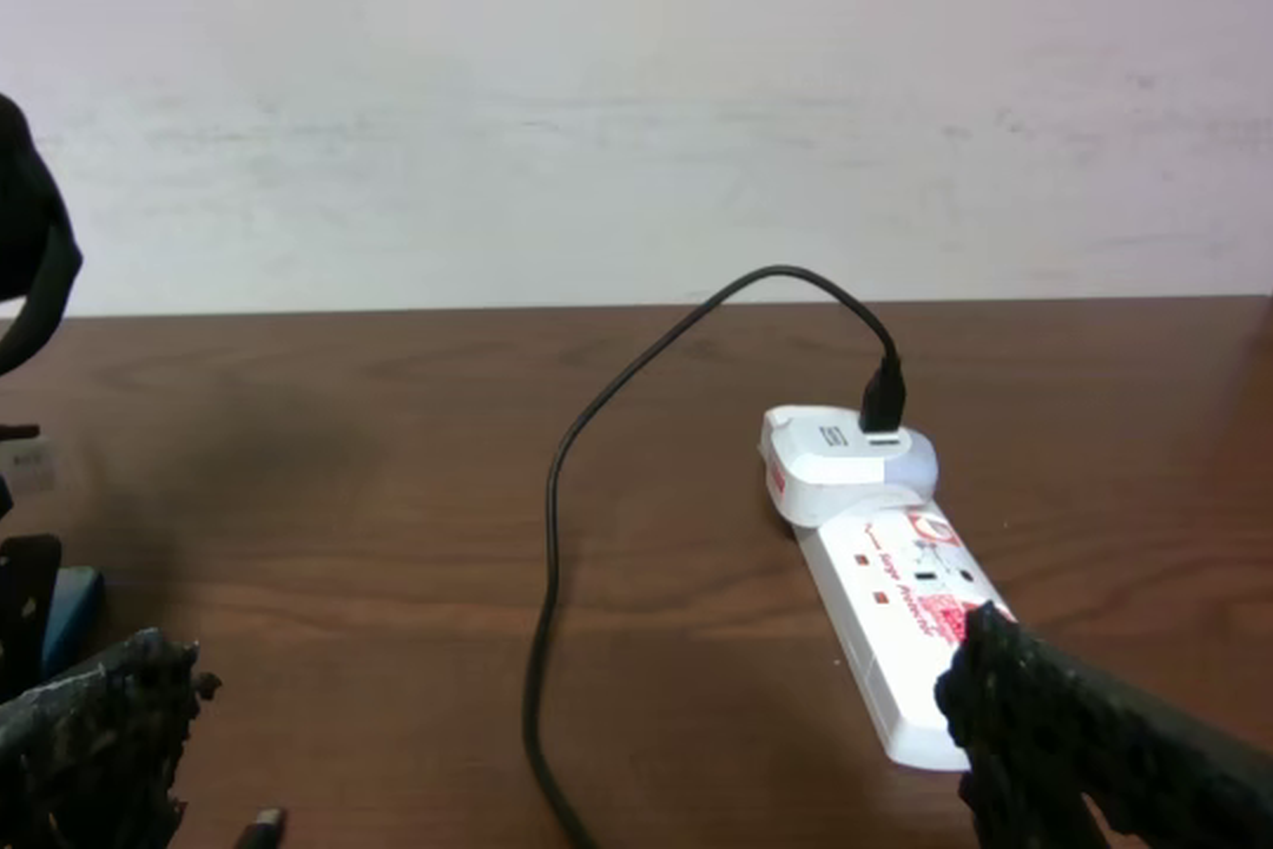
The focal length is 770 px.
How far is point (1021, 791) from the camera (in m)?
0.083
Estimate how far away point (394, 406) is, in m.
0.492
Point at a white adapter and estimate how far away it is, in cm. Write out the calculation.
Pixel: (901, 581)
Edge pixels: (828, 607), (962, 546)
Span in the image = sqrt((962 - 828)**2 + (607 - 546)**2) = 147 px
Physical span ~ 6.1 cm
Depth = focal length * physical span / span in the image = 770 * 6.1 / 147 = 32.0 cm
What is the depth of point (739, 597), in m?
0.334
